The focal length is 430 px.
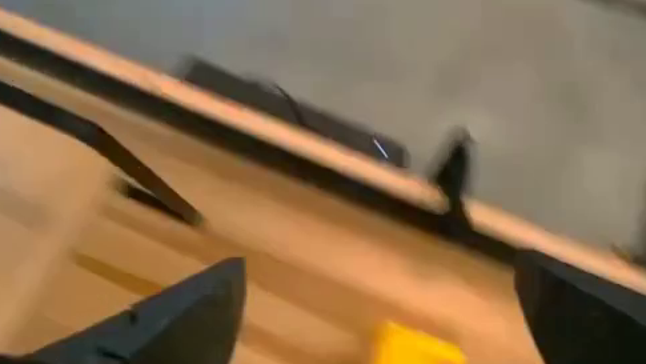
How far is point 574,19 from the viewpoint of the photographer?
54.85 inches

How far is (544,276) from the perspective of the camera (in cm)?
9.0

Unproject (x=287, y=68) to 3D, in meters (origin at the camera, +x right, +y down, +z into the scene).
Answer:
(-0.109, -0.346, 1.341)

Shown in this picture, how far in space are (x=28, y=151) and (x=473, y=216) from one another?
302mm

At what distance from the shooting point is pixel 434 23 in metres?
1.401

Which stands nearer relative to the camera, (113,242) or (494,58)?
(113,242)

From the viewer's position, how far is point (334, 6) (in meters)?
1.418

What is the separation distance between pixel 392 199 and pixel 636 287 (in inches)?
8.16

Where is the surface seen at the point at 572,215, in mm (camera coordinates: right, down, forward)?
(697, 93, 1179)

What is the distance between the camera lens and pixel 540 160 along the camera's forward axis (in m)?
1.241

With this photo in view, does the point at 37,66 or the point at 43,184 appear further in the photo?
the point at 37,66

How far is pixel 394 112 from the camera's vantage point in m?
1.289

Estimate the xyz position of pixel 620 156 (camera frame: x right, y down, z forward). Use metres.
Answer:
(0.870, -0.075, 1.231)

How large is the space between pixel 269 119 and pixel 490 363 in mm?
276

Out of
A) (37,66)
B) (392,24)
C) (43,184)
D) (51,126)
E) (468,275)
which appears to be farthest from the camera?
(392,24)

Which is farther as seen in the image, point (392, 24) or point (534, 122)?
point (392, 24)

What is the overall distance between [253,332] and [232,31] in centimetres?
122.8

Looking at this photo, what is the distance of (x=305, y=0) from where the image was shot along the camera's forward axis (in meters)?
1.425

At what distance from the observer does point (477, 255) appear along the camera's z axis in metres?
0.360

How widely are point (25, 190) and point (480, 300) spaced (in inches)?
12.61

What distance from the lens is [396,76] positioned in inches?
52.37

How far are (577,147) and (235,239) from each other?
1214 mm

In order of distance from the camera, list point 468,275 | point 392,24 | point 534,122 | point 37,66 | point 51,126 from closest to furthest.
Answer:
point 51,126, point 468,275, point 37,66, point 534,122, point 392,24
